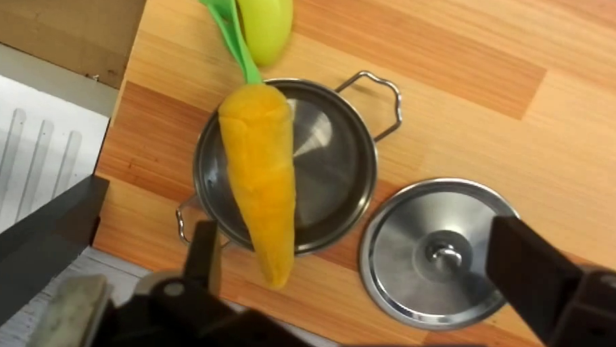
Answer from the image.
The distance from the camera to the silver pot at pixel column 337, row 181 is 28.7 centimeters.
The distance from the camera to the surface at column 381, row 332 is 31.6 centimeters.
The distance from the camera to the toy carrot at pixel column 262, row 174 is 22.9 centimeters.
